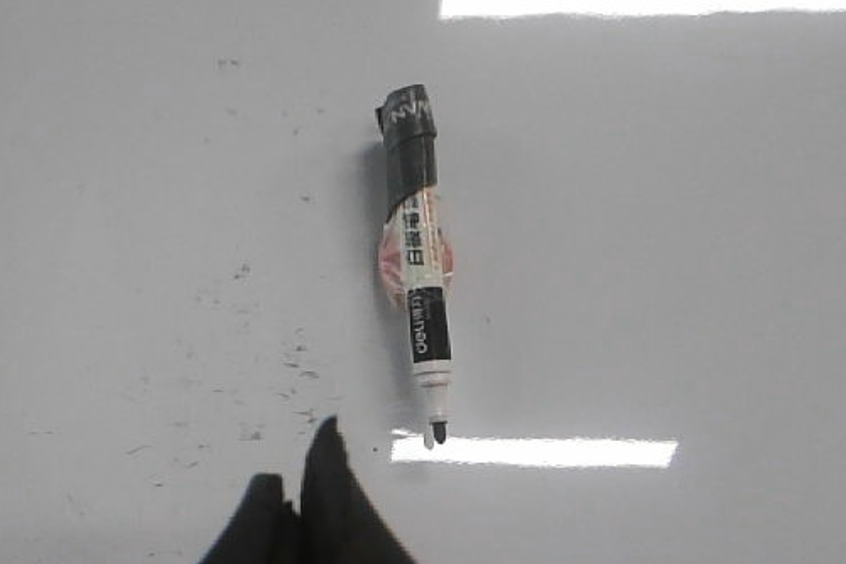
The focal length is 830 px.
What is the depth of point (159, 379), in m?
0.337
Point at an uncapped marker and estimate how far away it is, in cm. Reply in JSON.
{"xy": [416, 262], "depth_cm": 31.5}
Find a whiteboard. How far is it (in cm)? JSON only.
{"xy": [17, 227], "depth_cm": 34.9}
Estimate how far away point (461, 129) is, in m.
0.350
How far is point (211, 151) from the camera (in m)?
0.352
